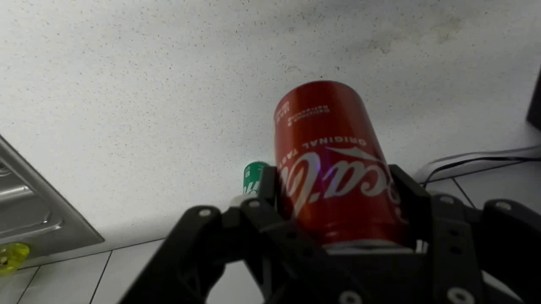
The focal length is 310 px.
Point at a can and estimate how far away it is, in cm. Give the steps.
Position in the image: (327, 123)
Edge pixels: (282, 192), (383, 155)
Apparent size = √((383 - 282)² + (192 - 155)²) = 108 px
Physical size ≈ 5.2 cm
Depth = focal length · physical size / apparent size = 310 · 5.2 / 108 = 14.9 cm
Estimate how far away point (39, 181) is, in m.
0.610
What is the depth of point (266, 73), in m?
0.497
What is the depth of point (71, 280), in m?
0.715
